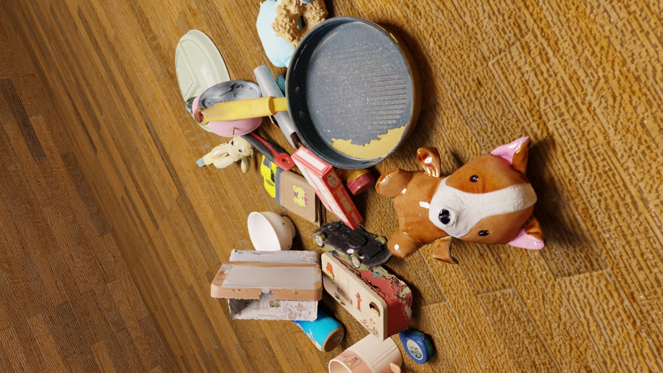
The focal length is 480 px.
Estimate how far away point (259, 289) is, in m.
0.802
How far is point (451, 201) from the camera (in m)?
0.486
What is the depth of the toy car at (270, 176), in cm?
94.5
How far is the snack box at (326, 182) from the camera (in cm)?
74.7
